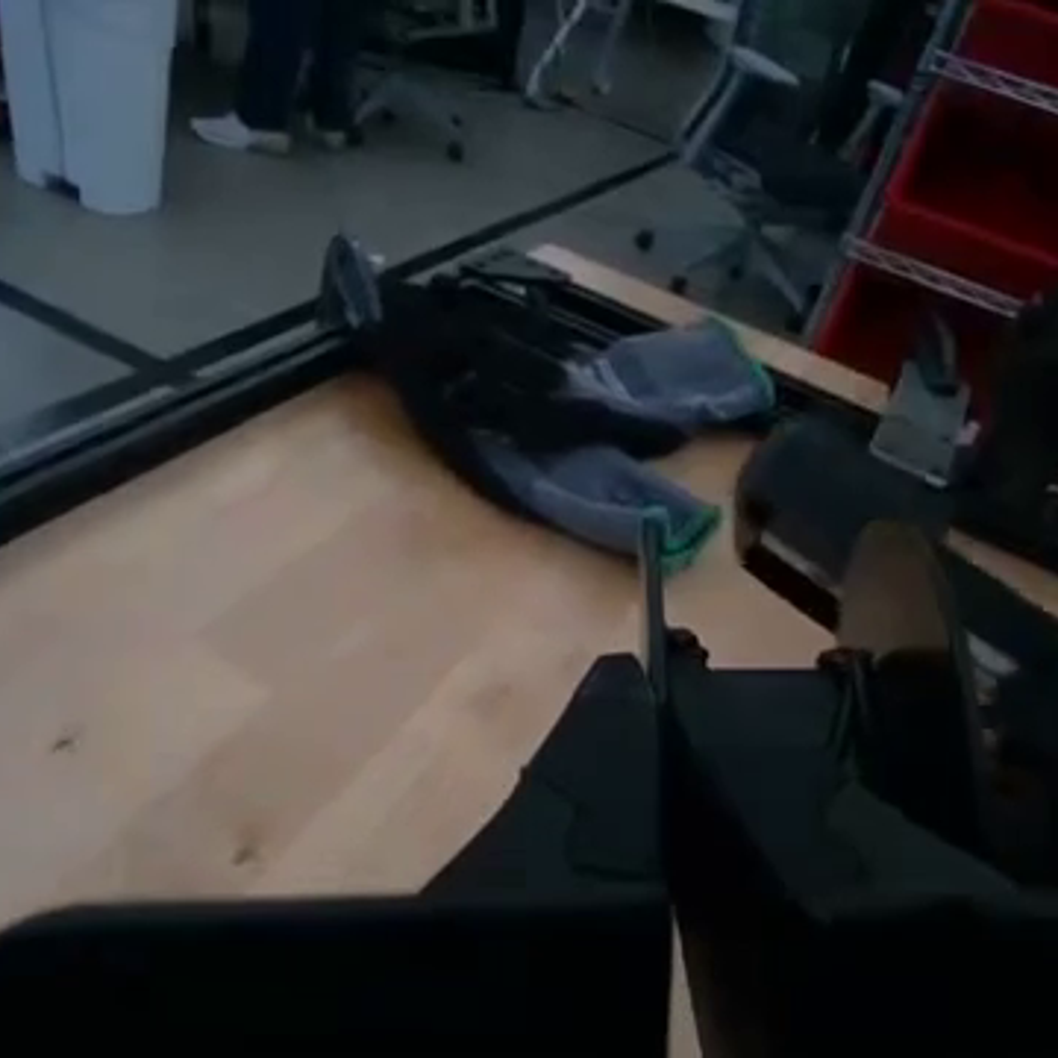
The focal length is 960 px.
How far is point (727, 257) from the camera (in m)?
3.167
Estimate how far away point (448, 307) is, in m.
0.519
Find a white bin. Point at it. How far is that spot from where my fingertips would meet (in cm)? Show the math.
Where the fingertips would meet: pixel (667, 704), depth ≈ 11.0 cm
White bin: pixel (80, 121), depth ≈ 224.8 cm
Forward = object depth - fingertip depth = 224.8 - 11.0 = 213.8 cm
Right of the fingertips ≈ -119.6 cm
Down from the fingertips ≈ -100.8 cm
Distance = √(forward² + right² + down²) = √(213.8² + (-119.6)² + (-100.8)²) = 264.9 cm
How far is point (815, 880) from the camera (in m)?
0.061
